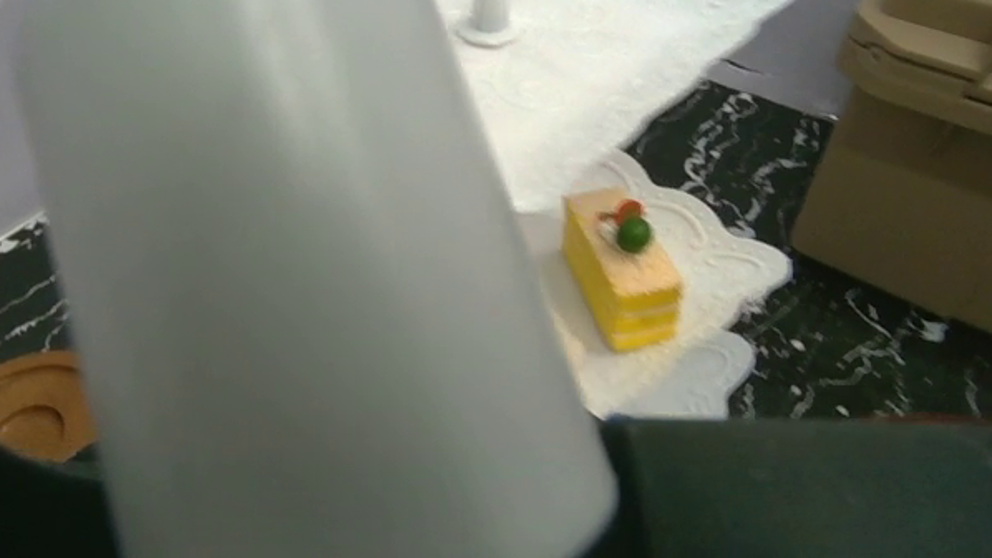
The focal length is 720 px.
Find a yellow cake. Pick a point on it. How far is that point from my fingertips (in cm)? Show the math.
Where the fingertips would meet: pixel (384, 318), depth ≈ 14.9 cm
Yellow cake: pixel (629, 283), depth ≈ 27.5 cm
Ahead = object depth − fingertip depth = 27.5 − 14.9 = 12.6 cm
Right of the fingertips ≈ 8.7 cm
Down from the fingertips ≈ 0.2 cm
Total distance = √(ahead² + right² + down²) = √(12.6² + 8.7² + 0.2²) = 15.3 cm
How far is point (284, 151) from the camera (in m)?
0.07
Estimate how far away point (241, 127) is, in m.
0.07
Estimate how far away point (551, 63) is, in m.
0.23
